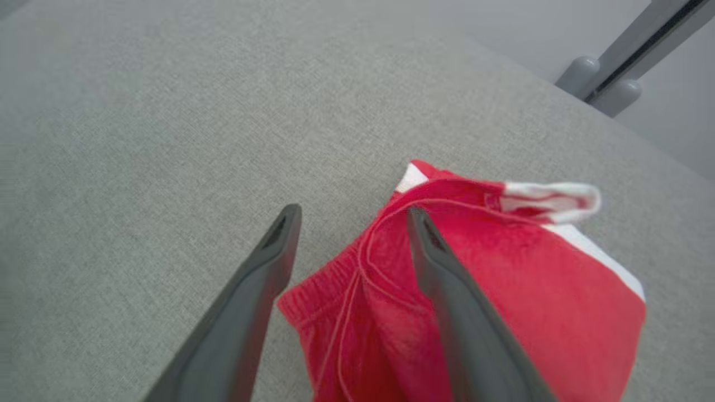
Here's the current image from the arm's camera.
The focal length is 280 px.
**Question:** Which has more distance from the camera: the spot at pixel column 229, row 247 or the spot at pixel column 370, row 111?
**Answer:** spot at pixel column 370, row 111

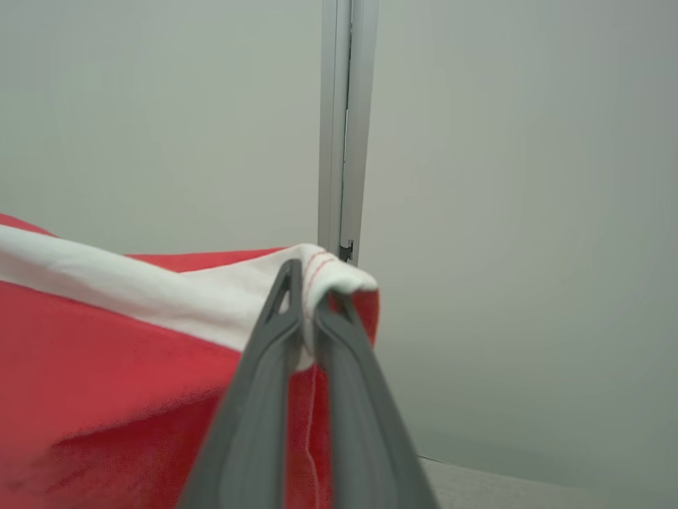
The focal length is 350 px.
**Question:** Which has more distance from the camera: the spot at pixel column 487, row 81 or the spot at pixel column 178, row 240?
**Answer:** spot at pixel column 178, row 240

